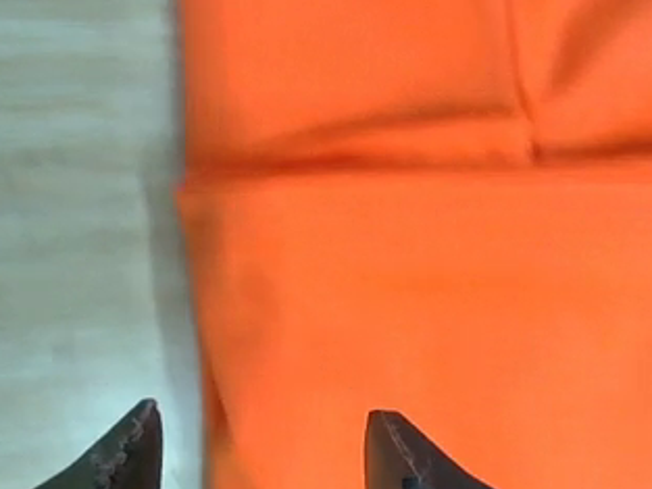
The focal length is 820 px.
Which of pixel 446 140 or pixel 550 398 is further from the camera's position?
pixel 550 398

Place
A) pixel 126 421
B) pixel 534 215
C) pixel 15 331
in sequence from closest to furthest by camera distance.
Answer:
pixel 126 421, pixel 15 331, pixel 534 215

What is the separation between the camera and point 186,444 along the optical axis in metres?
0.229

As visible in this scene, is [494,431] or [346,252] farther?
[494,431]

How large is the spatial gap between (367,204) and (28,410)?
107 millimetres

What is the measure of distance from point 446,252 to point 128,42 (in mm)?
100

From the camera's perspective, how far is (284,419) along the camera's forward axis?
0.718 feet

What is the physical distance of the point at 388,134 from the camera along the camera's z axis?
0.223 meters

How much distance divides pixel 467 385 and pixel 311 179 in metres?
0.078

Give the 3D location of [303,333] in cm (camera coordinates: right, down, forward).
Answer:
(-0.6, 2.4, 21.7)

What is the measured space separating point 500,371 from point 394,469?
0.135 m

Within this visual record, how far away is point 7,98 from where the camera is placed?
0.671 feet

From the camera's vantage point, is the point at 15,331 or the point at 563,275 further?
the point at 563,275

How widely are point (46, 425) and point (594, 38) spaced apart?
0.188 metres

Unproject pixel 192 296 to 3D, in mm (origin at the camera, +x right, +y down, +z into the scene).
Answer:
(-37, 15, 224)

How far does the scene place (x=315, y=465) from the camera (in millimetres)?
223

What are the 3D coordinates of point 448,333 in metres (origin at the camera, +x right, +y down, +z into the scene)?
(0.035, 0.026, 0.233)

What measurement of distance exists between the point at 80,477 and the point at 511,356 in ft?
0.531

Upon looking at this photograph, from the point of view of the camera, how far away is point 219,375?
21.4 centimetres

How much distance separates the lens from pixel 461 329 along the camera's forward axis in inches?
9.22

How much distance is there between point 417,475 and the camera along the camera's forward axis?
4.21 inches

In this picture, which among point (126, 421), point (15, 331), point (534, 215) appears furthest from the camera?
point (534, 215)

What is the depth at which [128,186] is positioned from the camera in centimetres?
21.5
